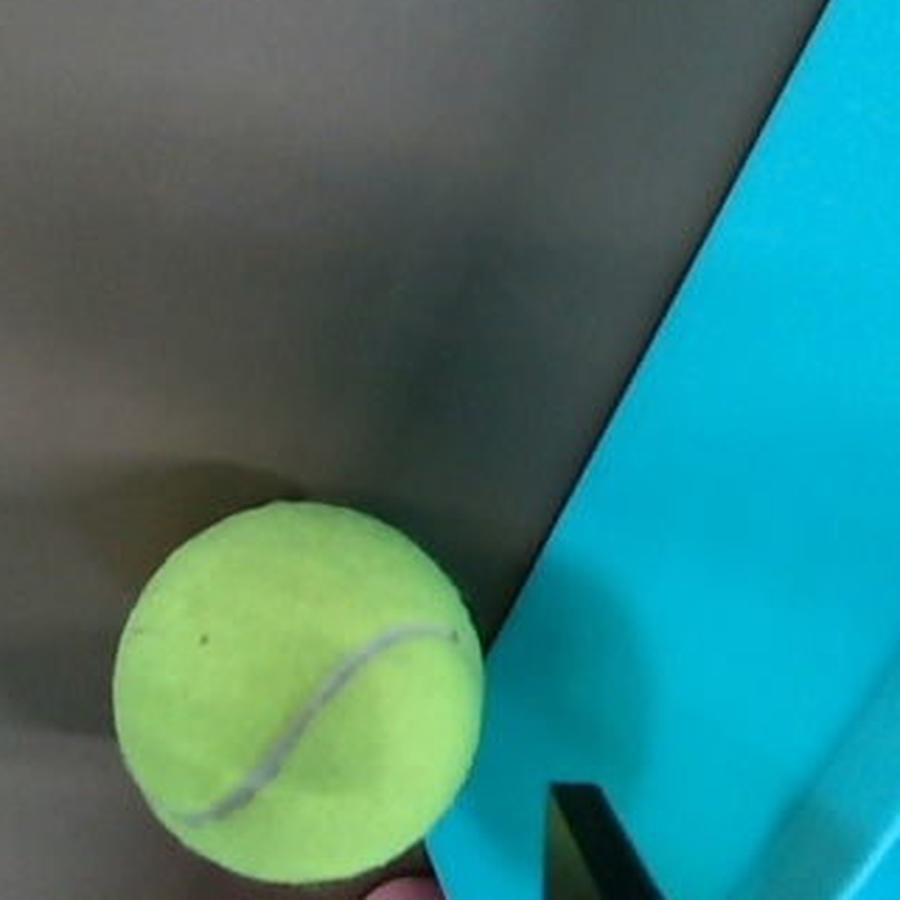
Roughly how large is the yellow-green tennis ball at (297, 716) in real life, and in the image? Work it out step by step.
Real size ≈ 6.2 cm
Edge pixels: (297, 503), (297, 881)
Size in pixels = 881 - 503 = 378 px
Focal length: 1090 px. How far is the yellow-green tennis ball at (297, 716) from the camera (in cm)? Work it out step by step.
Distance = focal length · real size / size in pixels = 1090 · 6.2 / 378 = 17.9 cm
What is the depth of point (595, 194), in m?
0.208
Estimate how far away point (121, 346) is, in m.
0.191
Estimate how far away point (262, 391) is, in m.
0.204
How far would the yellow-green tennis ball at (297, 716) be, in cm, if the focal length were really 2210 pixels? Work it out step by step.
Distance = focal length · real size / size in pixels = 2210 · 6.2 / 378 = 36.2 cm
